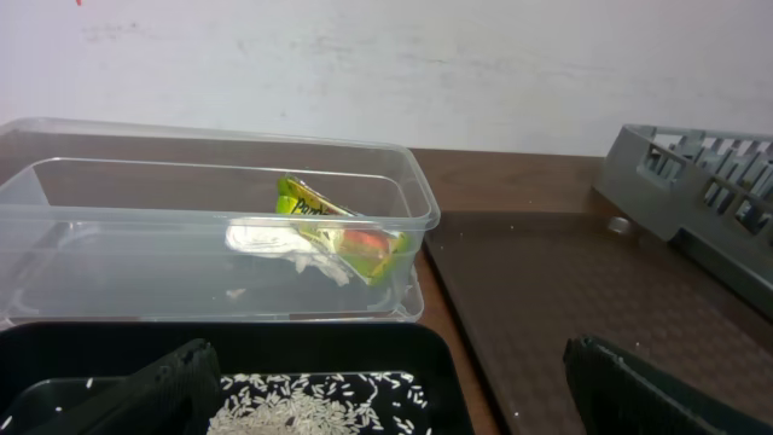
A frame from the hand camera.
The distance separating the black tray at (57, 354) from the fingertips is 24.7 cm.
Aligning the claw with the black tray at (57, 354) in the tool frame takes 19.9 cm left and 10.4 cm down.
